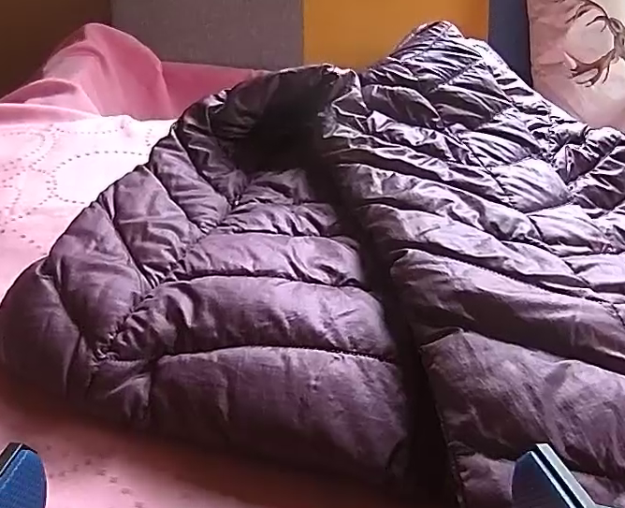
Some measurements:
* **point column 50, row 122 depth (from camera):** 59.3cm
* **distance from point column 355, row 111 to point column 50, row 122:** 35.6cm
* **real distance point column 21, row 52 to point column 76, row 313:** 129.2cm
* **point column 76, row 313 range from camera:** 29.9cm
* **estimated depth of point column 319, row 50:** 110.0cm
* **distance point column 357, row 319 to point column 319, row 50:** 91.9cm
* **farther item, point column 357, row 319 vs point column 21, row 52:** point column 21, row 52
